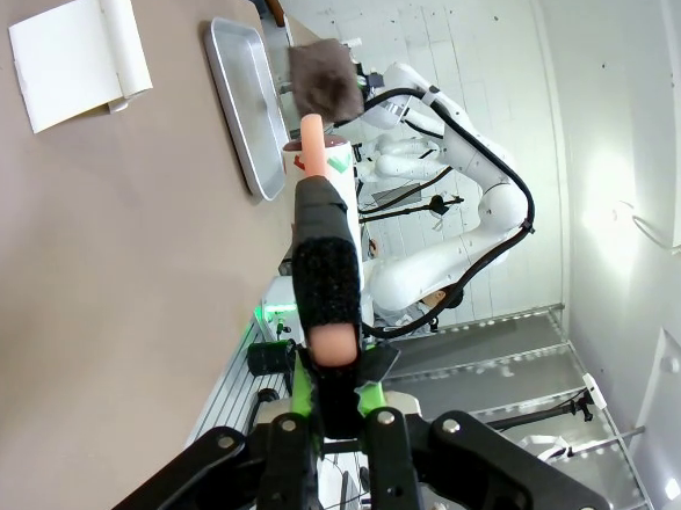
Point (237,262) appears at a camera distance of 64.8 centimetres.
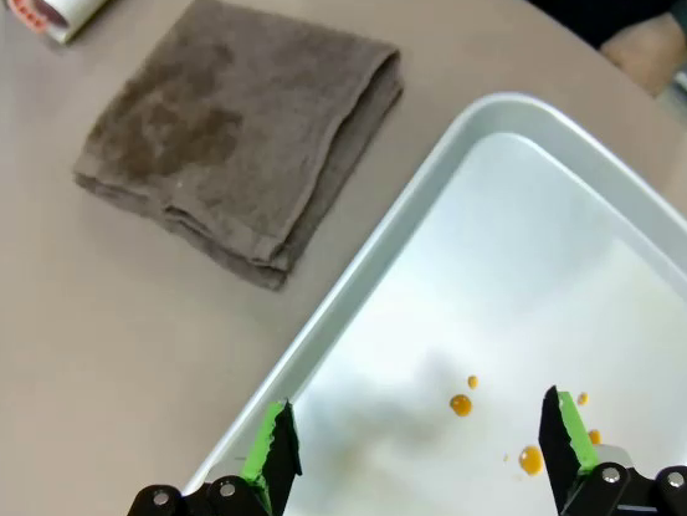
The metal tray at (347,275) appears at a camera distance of 22.5 centimetres.
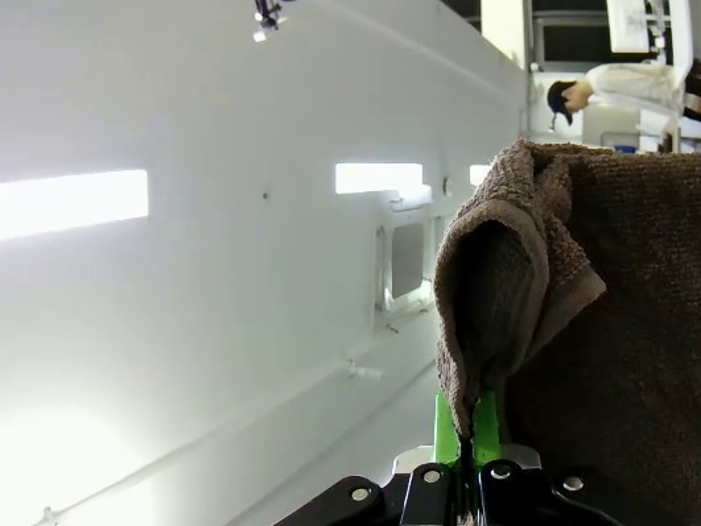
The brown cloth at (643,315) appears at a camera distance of 11.9 centimetres.
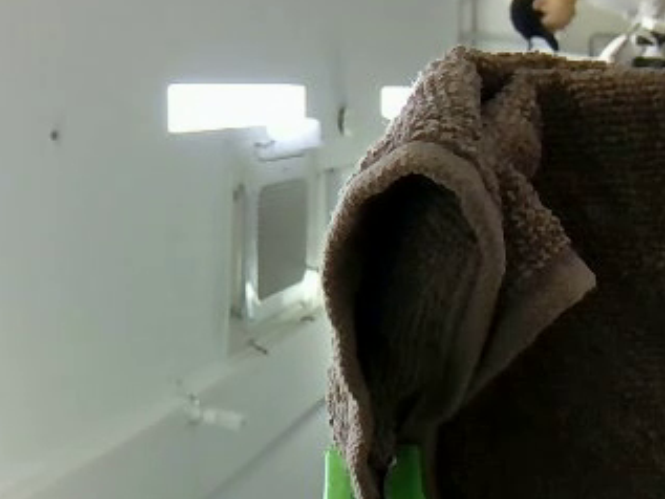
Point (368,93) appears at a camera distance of 412.7 centimetres.
